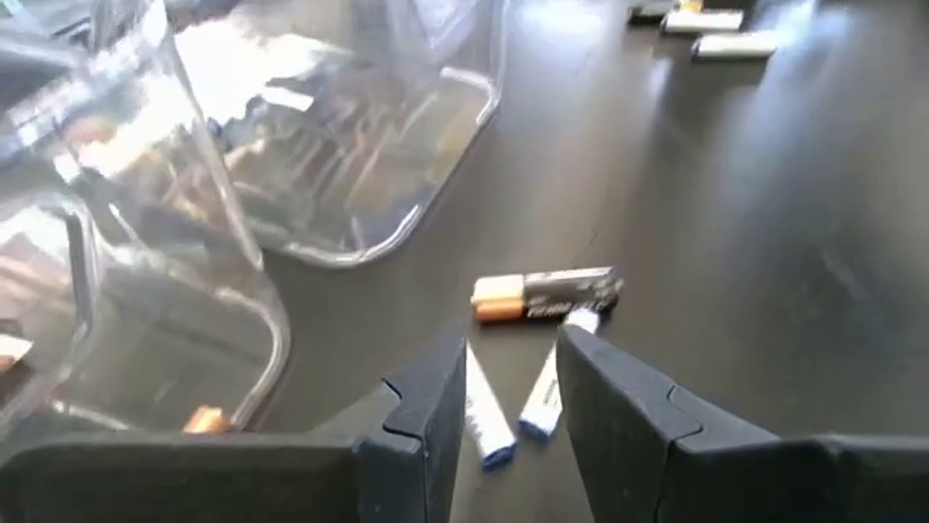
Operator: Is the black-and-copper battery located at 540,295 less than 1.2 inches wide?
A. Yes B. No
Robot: A
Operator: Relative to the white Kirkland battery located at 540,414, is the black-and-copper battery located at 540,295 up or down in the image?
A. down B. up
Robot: B
